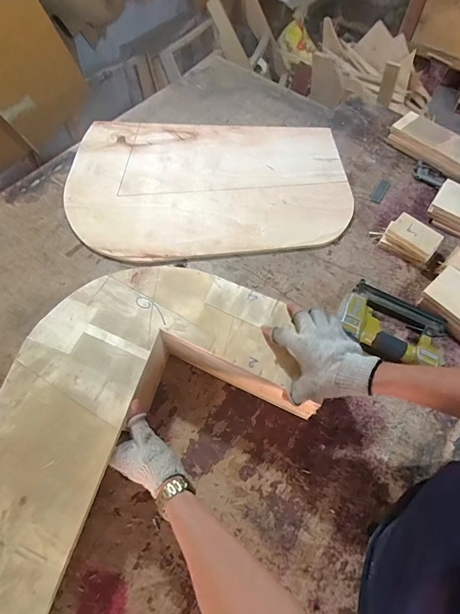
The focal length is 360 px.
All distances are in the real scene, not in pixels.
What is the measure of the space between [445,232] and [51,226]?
2.917 feet

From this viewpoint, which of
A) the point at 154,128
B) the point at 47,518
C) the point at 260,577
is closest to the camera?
the point at 260,577

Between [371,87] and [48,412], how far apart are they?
186.4 cm

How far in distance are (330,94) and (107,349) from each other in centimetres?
152.6

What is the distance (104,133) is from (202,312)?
64.5cm

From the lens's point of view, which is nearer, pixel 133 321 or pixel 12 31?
pixel 133 321

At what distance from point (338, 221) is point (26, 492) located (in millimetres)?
765

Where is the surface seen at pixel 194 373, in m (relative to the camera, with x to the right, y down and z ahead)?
(-0.066, 0.122, 0.659)

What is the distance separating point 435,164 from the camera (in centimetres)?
88.0

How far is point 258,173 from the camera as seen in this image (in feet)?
2.91

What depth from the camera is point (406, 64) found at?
163.9 centimetres

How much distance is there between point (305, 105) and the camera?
3.323 feet

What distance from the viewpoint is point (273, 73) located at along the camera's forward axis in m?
2.06

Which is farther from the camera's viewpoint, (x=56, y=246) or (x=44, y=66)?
(x=44, y=66)

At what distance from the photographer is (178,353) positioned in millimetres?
651

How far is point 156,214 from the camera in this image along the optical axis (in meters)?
0.82

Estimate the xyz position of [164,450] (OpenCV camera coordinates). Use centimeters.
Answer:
(-9.2, 20.2, 50.5)

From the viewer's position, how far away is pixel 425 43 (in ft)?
6.47

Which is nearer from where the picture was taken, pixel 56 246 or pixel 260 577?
pixel 260 577

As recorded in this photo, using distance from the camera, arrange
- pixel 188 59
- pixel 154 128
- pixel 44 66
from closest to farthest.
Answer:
pixel 154 128 → pixel 44 66 → pixel 188 59

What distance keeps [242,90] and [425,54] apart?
164.2 centimetres

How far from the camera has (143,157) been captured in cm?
90.6

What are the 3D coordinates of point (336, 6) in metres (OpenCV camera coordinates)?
(0.665, -1.877, 2.229)
